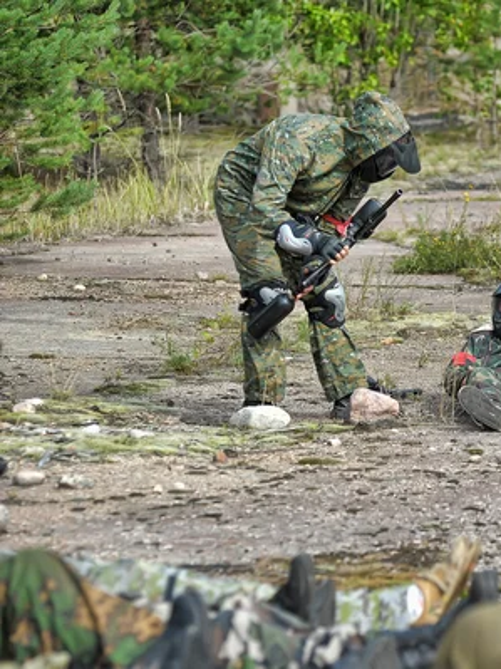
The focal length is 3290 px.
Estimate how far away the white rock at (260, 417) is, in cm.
1527.3
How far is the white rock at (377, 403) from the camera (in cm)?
1574.2
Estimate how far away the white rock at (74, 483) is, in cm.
1293.7
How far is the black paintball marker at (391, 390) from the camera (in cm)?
1682.8
